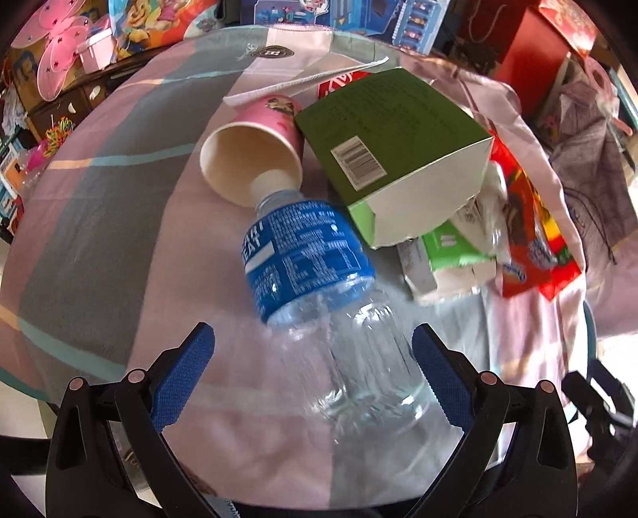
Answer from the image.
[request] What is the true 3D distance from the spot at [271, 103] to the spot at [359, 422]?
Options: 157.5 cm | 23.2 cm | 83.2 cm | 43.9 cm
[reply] 23.2 cm
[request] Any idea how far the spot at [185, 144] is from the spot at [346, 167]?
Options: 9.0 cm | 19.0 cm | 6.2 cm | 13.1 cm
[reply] 19.0 cm
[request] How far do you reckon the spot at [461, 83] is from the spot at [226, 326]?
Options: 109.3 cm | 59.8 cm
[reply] 59.8 cm
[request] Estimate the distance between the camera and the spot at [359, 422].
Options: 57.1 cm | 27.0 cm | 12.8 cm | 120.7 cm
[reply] 12.8 cm
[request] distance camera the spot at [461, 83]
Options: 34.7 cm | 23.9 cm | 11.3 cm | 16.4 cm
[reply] 34.7 cm
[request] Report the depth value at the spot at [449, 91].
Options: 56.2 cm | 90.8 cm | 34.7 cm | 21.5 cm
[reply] 34.7 cm
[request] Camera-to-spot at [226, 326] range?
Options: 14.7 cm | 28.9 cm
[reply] 14.7 cm
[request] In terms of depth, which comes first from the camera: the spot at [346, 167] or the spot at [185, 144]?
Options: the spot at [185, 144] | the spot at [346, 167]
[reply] the spot at [346, 167]
